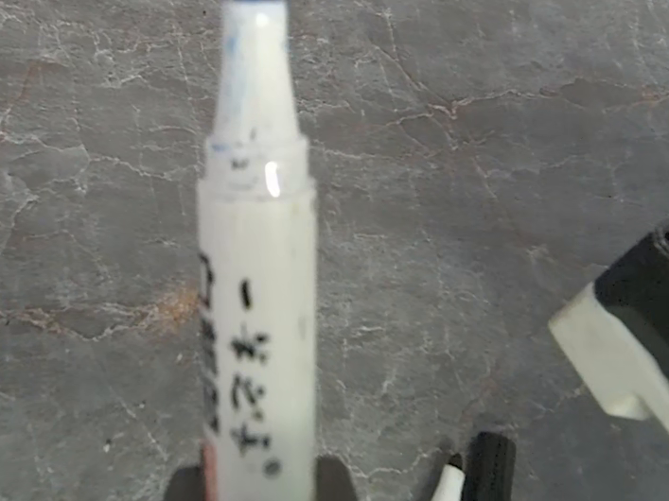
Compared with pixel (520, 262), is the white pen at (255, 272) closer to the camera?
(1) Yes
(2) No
1
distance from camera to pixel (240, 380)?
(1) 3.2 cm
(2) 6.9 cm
2
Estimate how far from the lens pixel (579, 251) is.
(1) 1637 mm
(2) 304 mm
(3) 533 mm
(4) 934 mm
2
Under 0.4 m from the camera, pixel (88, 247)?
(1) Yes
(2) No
1
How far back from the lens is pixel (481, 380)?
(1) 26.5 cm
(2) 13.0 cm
1
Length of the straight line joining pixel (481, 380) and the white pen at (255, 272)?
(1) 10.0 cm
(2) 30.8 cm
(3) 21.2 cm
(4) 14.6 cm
3
